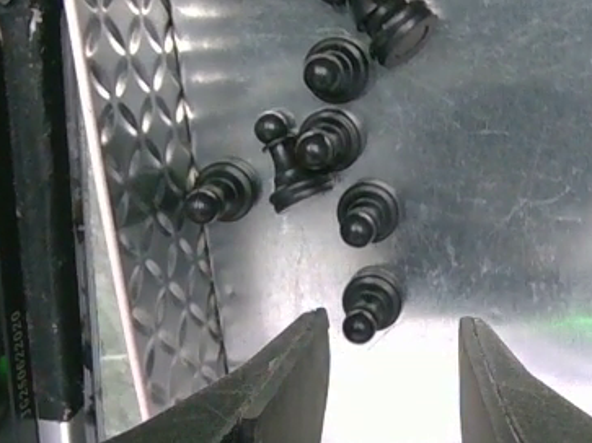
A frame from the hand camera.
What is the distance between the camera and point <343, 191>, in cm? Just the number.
18.5
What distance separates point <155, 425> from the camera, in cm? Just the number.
9.1
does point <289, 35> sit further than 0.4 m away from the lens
no
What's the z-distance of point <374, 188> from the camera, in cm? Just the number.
17.8
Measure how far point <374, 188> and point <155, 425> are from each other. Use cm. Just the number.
10.1
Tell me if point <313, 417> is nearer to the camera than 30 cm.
yes
